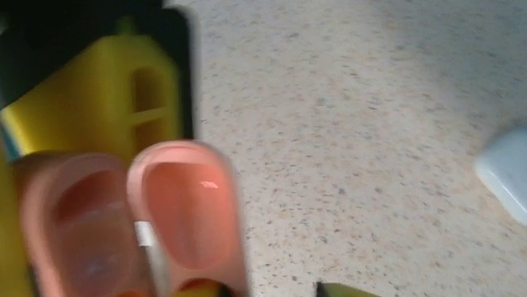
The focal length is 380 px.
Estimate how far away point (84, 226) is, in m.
0.073
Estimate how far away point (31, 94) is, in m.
0.092
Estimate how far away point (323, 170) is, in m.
0.290
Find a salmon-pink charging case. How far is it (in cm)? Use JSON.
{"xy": [88, 260], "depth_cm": 7.3}
